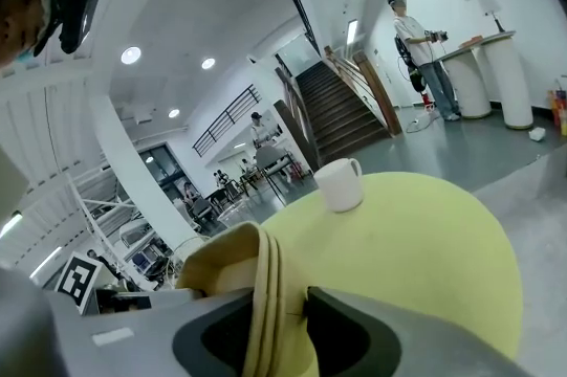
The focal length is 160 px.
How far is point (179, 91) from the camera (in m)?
4.374
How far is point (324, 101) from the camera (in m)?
3.125
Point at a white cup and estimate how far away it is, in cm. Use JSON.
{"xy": [337, 180], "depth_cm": 29.6}
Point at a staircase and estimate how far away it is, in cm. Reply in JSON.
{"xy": [345, 125], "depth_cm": 250.4}
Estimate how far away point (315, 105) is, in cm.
323.4
